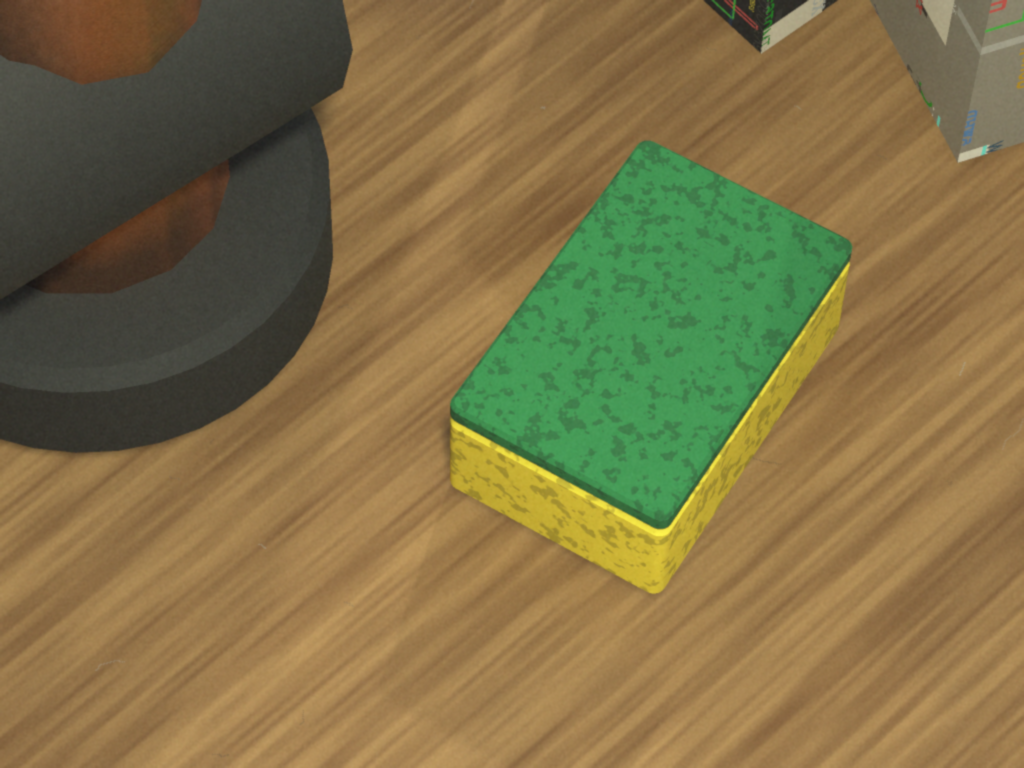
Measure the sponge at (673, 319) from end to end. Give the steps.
Physical size ≈ 9.5 cm
Endpoints: (533, 529), (758, 195)
Size in pixels = √((758 − 533)² + (529 − 195)²) = 403 px
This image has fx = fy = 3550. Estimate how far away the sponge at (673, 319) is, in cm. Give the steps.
Distance = focal length × physical size / size in pixels = 3550 × 9.5 / 403 = 83.7 cm
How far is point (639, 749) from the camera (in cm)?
80.0
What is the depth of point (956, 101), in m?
0.87
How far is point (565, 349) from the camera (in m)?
0.81
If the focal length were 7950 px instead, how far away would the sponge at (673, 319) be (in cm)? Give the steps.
Distance = focal length × physical size / size in pixels = 7950 × 9.5 / 403 = 187.4 cm
